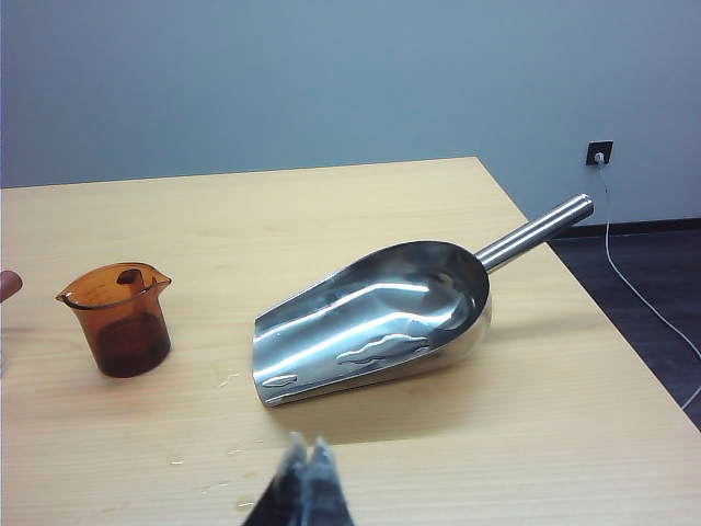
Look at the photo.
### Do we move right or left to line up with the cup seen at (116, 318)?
left

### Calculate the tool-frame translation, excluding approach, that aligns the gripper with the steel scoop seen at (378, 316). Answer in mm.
20 mm to the right, then 139 mm down

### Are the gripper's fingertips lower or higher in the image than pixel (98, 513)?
higher

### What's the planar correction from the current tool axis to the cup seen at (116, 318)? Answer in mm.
152 mm to the left, then 121 mm down

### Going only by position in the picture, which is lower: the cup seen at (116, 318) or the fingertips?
the fingertips

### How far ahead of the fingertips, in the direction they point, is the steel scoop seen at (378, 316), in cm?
~22.3 cm

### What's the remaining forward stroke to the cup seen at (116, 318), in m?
~0.194 m

